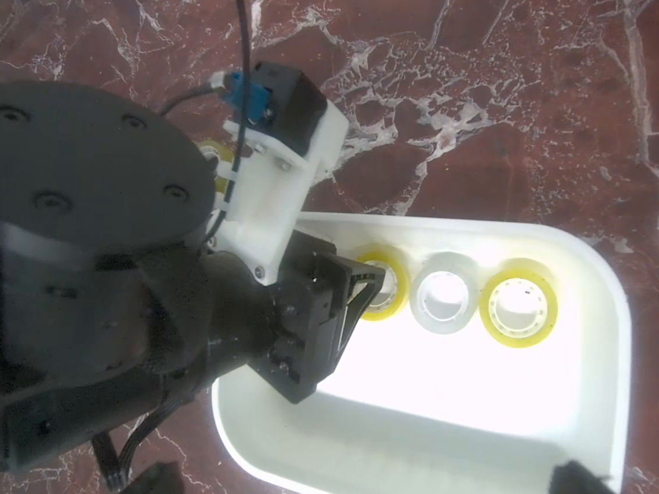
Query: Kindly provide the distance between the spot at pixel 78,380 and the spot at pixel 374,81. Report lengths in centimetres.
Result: roughly 28.7 cm
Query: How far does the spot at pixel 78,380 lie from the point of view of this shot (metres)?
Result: Close to 0.116 m.
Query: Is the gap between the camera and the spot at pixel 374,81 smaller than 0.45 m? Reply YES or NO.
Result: YES.
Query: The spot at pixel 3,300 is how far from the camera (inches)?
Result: Roughly 3.7 in.
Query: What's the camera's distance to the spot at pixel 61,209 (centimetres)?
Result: Somewhere near 8.9 cm.
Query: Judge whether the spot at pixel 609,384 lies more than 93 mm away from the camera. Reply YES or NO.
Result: YES.
